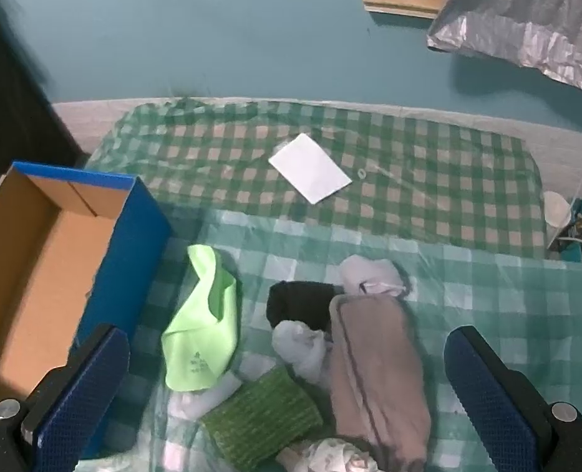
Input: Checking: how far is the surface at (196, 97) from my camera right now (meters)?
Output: Approximately 1.000 m.
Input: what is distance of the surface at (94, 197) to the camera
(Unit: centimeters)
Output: Approximately 43.7 cm.
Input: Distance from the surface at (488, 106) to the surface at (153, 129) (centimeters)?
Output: Approximately 91.0 cm.
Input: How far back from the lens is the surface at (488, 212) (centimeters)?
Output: Approximately 81.8 cm.
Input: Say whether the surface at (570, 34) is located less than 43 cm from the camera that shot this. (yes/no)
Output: No.
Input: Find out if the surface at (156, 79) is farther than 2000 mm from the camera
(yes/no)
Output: No.
